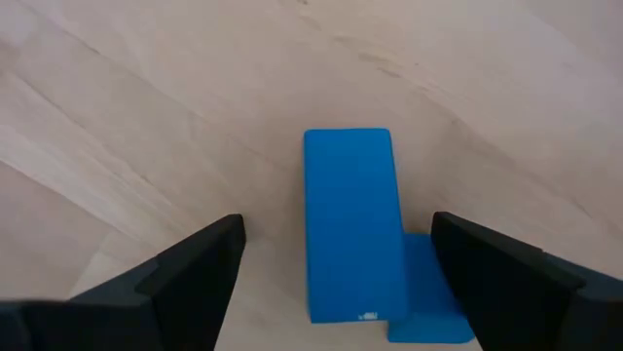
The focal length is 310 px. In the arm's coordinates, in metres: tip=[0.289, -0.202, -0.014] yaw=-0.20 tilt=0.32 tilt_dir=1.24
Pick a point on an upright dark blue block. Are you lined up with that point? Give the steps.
Upright dark blue block: pixel (349, 223)
Where the gripper would land: (340, 226)
Offset right in the picture ≈ 0.000 m
Offset up in the picture ≈ 0.005 m
Picture right, in the arm's axes = (cos(yaw), sin(yaw)) = (cos(-0.20), sin(-0.20)) = (0.980, -0.199)
Picture up, in the arm's axes = (-sin(yaw), cos(yaw)) = (0.199, 0.980)
Move = offset right * picture right + offset up * picture up = 0.000 * (0.980, -0.199) + 0.005 * (0.199, 0.980) = (0.001, 0.005) m
Goal = tip + move = (0.289, -0.202) + (0.001, 0.005) = (0.290, -0.197) m
Length of the move = sqrt(0.001^2 + 0.005^2) = 0.005 m
Lined up (within 0.02 m)? 0.005 < 0.02, so yes
